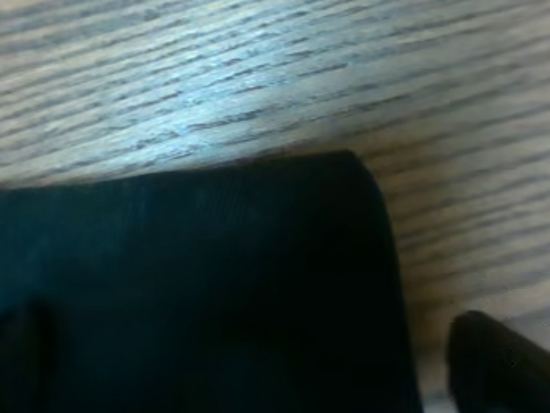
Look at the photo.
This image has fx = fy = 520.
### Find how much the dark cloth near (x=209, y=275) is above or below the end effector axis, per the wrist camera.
0.5cm up

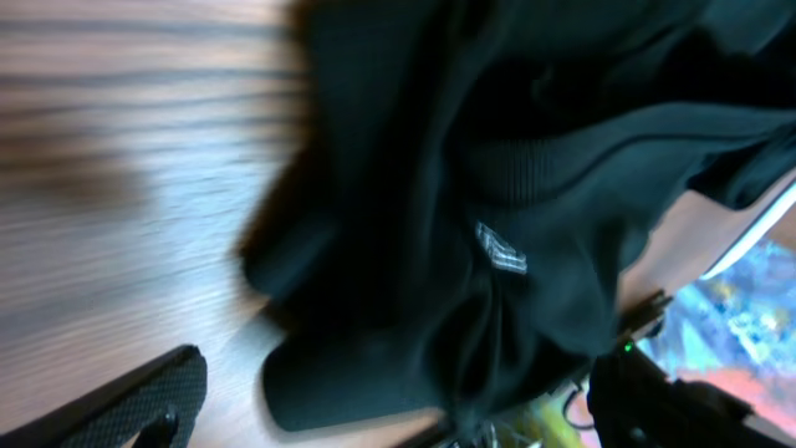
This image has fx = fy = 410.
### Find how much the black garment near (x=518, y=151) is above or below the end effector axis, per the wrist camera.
4.5cm up

